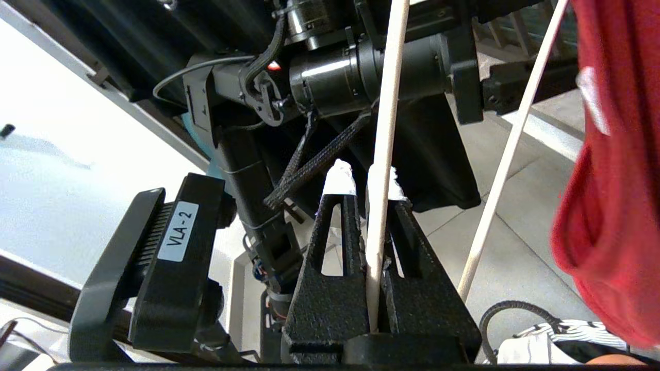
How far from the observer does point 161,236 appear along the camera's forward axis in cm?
15.3

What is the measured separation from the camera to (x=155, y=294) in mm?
128

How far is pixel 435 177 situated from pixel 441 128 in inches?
3.86

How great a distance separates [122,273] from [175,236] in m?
0.026

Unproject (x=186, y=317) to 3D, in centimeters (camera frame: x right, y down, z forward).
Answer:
(-5.5, 5.0, 12.7)

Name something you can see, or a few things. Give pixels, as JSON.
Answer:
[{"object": "wire hanger", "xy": [384, 128]}]

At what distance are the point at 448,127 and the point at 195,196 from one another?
416 millimetres

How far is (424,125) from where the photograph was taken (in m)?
0.485

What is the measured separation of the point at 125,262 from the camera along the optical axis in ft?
0.458

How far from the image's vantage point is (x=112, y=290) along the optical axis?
12.9 centimetres

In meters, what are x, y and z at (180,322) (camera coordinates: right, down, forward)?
(-0.058, 0.052, 0.126)

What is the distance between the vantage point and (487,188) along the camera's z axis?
115.7cm

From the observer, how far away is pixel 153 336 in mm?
126

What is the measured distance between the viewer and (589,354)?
0.462 m

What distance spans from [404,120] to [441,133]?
58 mm
